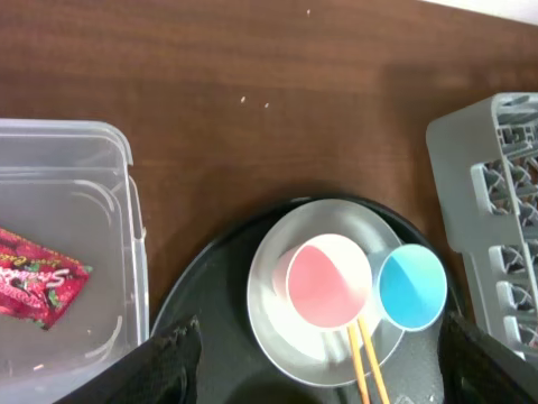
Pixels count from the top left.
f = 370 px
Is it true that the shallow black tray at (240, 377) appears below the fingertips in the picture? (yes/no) Yes.
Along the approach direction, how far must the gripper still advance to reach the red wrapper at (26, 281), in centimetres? Around 14.9 centimetres.
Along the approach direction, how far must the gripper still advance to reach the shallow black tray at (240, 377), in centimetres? Around 16.4 centimetres.
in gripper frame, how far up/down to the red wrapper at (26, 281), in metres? 0.102 metres down.
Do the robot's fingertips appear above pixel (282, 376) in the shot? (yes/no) Yes.
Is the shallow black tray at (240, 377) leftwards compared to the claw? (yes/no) Yes.
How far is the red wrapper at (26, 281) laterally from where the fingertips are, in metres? 0.225 metres left.
